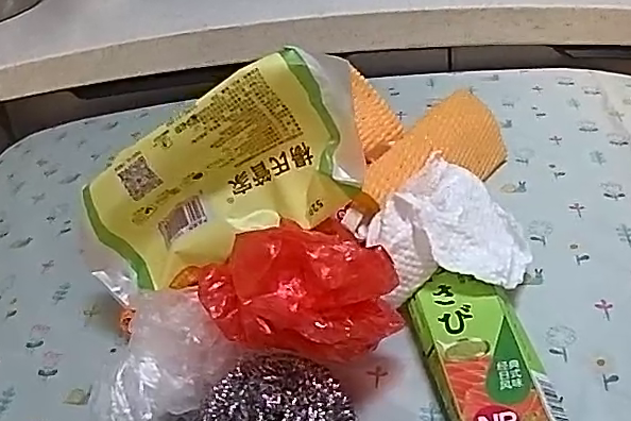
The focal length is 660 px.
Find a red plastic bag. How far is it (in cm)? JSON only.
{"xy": [290, 288], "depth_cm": 26.9}
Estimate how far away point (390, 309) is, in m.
0.312
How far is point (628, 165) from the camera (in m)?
0.481
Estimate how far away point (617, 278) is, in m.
0.386
